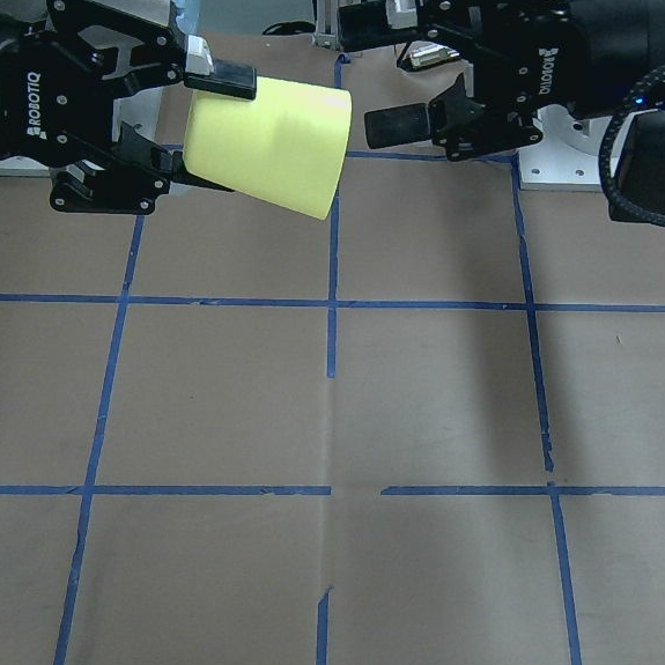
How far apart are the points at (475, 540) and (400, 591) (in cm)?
9.4
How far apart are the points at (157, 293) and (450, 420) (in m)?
0.383
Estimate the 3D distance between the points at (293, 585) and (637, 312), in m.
0.525
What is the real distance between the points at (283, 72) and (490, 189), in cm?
35.9
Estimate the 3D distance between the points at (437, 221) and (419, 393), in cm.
25.4
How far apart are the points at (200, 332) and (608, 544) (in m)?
0.514
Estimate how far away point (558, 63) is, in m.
0.418
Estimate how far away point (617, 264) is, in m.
1.024
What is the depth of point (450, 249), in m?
1.026
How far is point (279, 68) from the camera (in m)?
1.169
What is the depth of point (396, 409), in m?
0.905
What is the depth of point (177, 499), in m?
0.838
